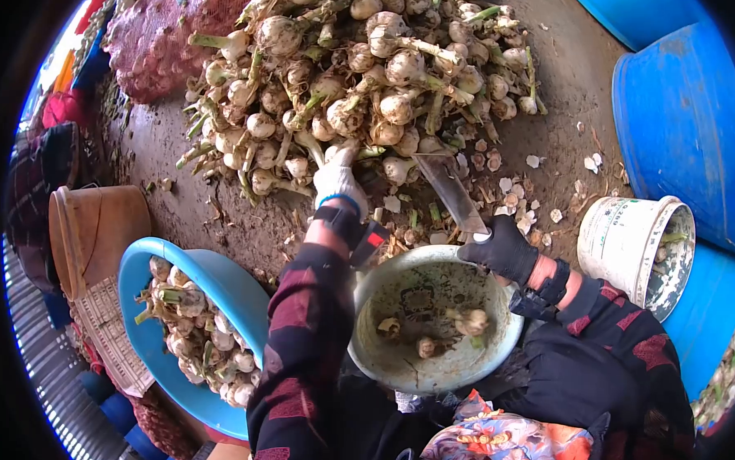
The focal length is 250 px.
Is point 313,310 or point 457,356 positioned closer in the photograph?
point 313,310

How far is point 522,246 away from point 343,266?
227 mm

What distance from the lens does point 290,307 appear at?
267 mm

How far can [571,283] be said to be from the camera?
22.9 cm

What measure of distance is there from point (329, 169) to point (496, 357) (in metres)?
0.47

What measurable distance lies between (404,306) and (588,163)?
0.54 meters

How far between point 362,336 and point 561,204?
507 millimetres

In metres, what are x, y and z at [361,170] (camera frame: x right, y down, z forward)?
(-0.011, -0.098, 0.410)

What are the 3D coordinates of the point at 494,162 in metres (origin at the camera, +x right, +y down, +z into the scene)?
(0.250, -0.136, 0.445)

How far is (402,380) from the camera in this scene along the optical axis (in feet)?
1.50

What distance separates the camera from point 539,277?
0.819 ft

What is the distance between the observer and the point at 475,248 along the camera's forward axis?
11.35 inches

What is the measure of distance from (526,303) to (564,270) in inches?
2.79

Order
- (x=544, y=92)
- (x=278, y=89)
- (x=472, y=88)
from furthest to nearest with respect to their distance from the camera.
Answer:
(x=544, y=92)
(x=278, y=89)
(x=472, y=88)

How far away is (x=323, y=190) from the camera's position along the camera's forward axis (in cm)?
35.3

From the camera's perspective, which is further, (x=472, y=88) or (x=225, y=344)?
(x=225, y=344)

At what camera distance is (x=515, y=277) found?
0.27 meters

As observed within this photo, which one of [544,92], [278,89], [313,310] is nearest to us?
[313,310]

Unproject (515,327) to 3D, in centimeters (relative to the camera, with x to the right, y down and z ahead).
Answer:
(27.2, 18.2, 38.9)

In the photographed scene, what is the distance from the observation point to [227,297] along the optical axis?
34.4 centimetres

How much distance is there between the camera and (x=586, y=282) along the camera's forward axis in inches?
8.67

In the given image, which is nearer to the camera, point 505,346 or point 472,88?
point 472,88

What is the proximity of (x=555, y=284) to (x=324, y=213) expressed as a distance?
0.31 m
